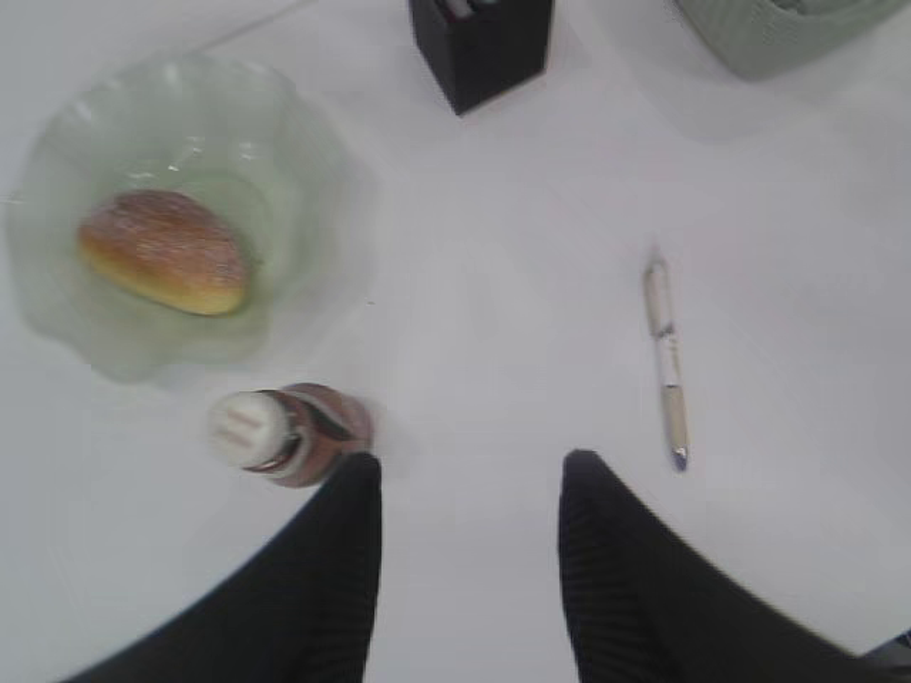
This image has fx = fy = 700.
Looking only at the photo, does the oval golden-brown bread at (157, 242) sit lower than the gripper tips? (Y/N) N
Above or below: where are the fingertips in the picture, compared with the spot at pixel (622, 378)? Below
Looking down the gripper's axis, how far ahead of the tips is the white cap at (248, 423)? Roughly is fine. 16 cm
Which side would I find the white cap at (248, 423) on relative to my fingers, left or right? Left
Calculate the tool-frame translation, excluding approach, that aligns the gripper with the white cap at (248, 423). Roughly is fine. 9 cm to the left, then 8 cm down
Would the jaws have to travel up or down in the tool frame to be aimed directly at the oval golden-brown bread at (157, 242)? Down
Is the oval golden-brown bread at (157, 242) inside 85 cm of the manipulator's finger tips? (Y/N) Y
